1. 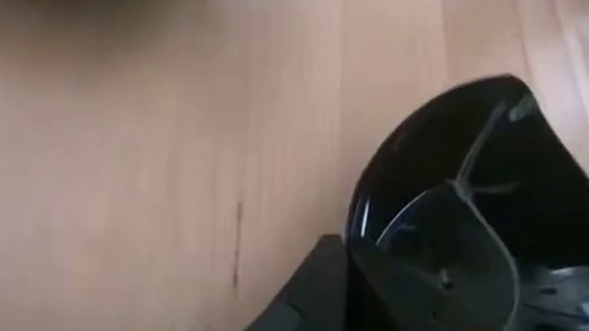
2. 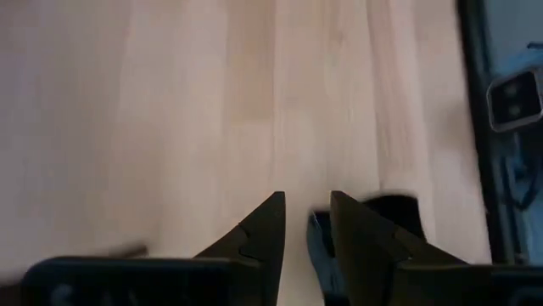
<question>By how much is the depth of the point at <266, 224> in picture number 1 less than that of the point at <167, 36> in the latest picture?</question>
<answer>5.2 inches</answer>
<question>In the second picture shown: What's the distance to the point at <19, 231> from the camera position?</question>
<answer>About 8.5 inches</answer>
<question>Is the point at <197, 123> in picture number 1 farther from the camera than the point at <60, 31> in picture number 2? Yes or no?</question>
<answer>No</answer>
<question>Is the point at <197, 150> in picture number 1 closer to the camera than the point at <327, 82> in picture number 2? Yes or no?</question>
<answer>Yes</answer>
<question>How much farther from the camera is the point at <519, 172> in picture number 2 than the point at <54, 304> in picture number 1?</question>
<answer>5.5 inches</answer>
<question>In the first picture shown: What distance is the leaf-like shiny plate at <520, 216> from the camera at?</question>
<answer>About 5.4 inches</answer>
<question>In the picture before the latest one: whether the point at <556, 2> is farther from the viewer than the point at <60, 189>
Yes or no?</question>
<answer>Yes</answer>
